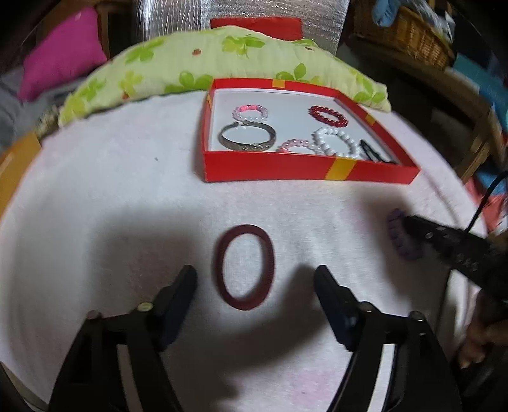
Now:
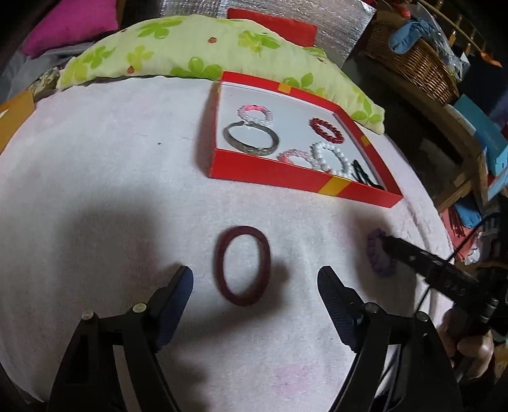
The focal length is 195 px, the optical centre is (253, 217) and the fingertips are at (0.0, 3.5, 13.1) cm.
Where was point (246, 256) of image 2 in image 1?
[248, 256]
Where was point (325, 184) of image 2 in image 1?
[330, 169]
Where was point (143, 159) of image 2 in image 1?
[142, 176]
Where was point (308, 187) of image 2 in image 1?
[312, 174]
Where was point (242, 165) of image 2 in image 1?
[238, 164]
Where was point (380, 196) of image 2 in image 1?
[394, 172]
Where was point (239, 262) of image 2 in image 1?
[241, 263]
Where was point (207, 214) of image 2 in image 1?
[206, 218]
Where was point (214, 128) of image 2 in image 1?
[207, 134]
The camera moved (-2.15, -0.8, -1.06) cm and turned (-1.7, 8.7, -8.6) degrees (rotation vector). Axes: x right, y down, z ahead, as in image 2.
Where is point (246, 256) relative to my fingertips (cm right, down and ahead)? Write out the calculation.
In image 1: (248, 256)
Lens distortion: small
Without the rotation = (248, 256) rotated by (1.7, -8.7, 8.6) degrees = (213, 247)
Parallax in x = 213 - 246 = -33 px
Pixels from centre = 213 - 253 = -40 px
Depth = (focal length × move right - pixels from centre × move ahead) / parallax = (195 × (-2.15) - (-40) × (-1.06)) / (-33) = (-419.25 - 42.4) / (-33) = -461.65 / (-33) = 14.0 cm
Right of the camera = (x - centre x) × depth / focal length = (246 - 253) × 14.0 / 195 = -0.5 cm
Down from the camera = (y - centre y) × depth / focal length = (256 - 217) × 14.0 / 195 = 2.8 cm
Offset = (right, down, depth) - fingertips = (-0.5, 2.8, 14.0) - (0.0, 3.5, 13.1) = (-0.5, -0.7, 0.9) cm
If I closed now, would that point be between the fingertips? maybe
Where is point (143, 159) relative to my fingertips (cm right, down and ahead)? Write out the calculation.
In image 1: (142, 176)
Lens distortion: large, but it mostly cancels out here
Without the rotation = (142, 176) rotated by (1.7, -8.7, 8.6) degrees = (107, 145)
Parallax in x = 107 - 143 = -36 px
Pixels from centre = 107 - 253 = -146 px
Depth = (focal length × move right - pixels from centre × move ahead) / parallax = (195 × (-2.15) - (-146) × (-1.06)) / (-36) = (-419.25 - 154.76) / (-36) = -574.01 / (-36) = 15.9 cm
Right of the camera ≈ -10.5 cm
Down from the camera ≈ -5.5 cm
Offset = (right, down, depth) - fingertips = (-10.5, -5.5, 15.9) - (0.0, 3.5, 13.1) = (-10.5, -9.0, 2.8) cm
If I closed now, would that point be between the fingertips? no
